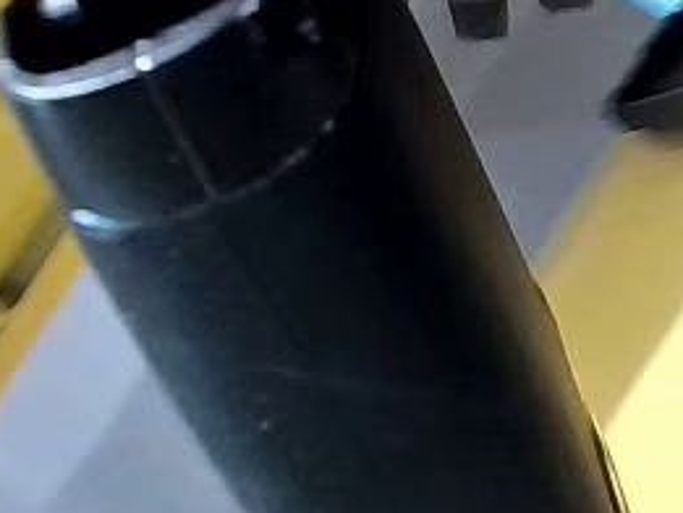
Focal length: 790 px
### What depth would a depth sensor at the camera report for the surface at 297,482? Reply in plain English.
The surface at 297,482 is at a depth of 77 mm.

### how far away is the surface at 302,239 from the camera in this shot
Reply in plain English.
The surface at 302,239 sits 66 mm from the camera.

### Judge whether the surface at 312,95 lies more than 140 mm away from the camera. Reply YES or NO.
NO

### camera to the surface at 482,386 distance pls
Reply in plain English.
The estimated depth of the surface at 482,386 from the camera is 73 mm.

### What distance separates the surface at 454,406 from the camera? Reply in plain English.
In this image, the depth of the surface at 454,406 is roughly 74 mm.

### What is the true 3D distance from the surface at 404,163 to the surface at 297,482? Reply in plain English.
From the surface at 404,163 to the surface at 297,482 it is 32 mm.

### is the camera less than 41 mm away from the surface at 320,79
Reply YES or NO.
NO

